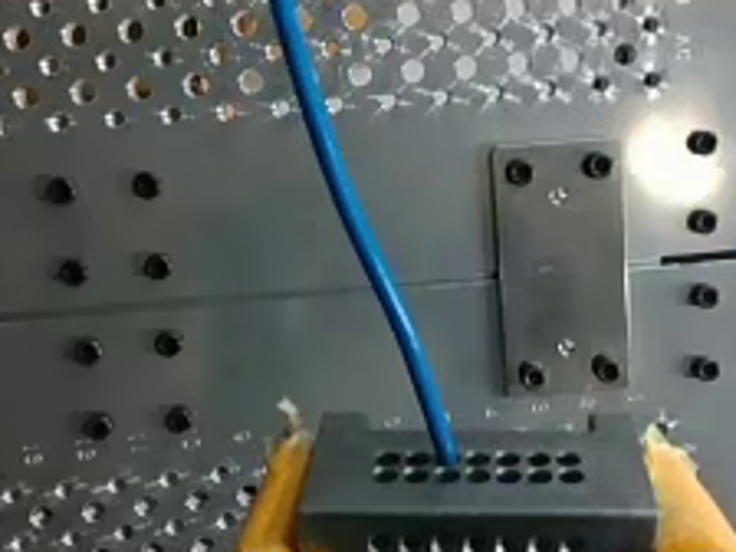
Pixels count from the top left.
Q1. Check: the point at (501,376) nearer than 1000 mm to camera? Write 1 for yes and 0 for no.
A1. 1

Q2. how far is the point at (599,343) from the point at (714,363) in real life
In mm, please. Roughly is fine. Number only.
A2. 49

Q3. Estimate the camera's range to the point at (599,343). In mm, please. Roughly is fine. Number only.
A3. 385

